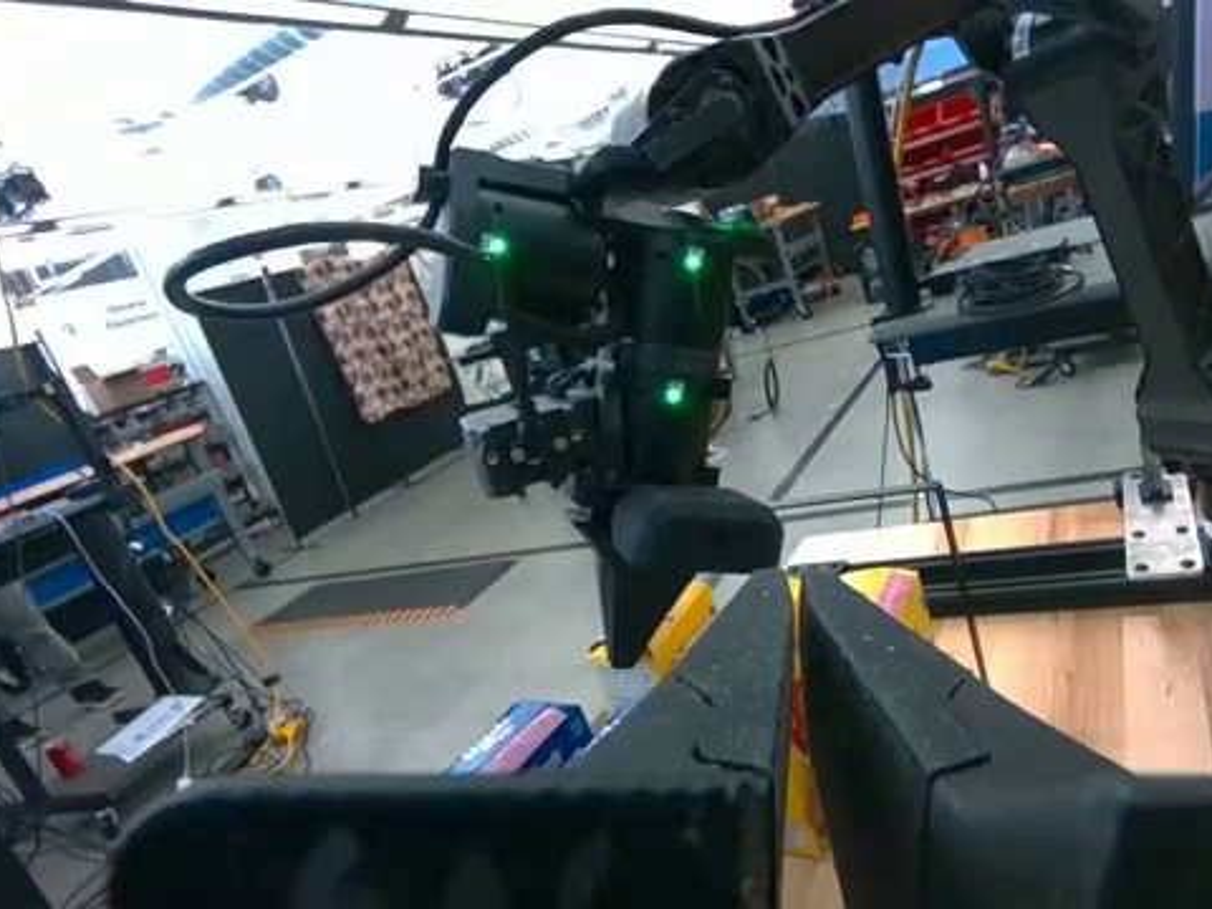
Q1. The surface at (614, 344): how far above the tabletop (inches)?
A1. Its height is 12.6 inches.

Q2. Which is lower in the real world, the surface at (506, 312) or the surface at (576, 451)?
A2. It's the surface at (576, 451).

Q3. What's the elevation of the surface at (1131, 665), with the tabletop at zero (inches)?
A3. It's 0.0 inches up.

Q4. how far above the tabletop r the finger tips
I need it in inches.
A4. The tips are 12.6 inches up.

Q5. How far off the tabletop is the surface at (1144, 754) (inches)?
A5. It's 0.0 inches up.

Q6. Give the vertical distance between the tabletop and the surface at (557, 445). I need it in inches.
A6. It's 11.5 inches up.

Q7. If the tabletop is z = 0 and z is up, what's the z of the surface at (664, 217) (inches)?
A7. It's 14.3 inches up.

